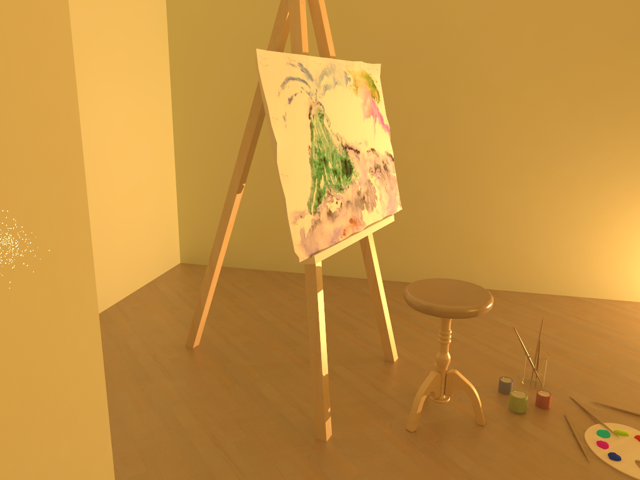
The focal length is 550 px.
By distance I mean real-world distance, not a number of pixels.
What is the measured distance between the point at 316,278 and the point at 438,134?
192cm

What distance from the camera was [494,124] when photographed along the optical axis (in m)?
3.56

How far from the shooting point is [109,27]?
3231 millimetres

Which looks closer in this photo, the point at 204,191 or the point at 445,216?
the point at 445,216

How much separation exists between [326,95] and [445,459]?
1460 millimetres

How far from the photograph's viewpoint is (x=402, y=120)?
3.68m

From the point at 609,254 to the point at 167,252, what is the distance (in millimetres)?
3056

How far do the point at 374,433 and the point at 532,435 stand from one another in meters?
0.63

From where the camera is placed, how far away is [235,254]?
166 inches

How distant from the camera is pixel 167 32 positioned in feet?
12.8

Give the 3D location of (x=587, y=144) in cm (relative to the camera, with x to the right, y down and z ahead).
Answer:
(167, -60, 347)

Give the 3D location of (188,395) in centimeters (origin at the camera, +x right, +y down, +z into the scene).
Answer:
(-58, 69, 245)

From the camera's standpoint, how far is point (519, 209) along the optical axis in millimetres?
3661

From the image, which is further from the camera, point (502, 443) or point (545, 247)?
point (545, 247)

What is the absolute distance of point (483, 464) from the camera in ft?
6.65

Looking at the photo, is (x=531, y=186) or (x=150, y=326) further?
(x=531, y=186)

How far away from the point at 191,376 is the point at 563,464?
162cm

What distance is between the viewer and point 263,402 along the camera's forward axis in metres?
2.41

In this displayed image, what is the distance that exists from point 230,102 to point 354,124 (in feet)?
5.81

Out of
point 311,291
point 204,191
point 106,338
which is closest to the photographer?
point 311,291

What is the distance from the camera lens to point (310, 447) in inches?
82.9

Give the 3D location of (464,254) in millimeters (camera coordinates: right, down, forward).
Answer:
(992, 101, 3817)

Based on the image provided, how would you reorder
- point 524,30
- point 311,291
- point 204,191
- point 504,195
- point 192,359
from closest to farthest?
point 311,291, point 192,359, point 524,30, point 504,195, point 204,191
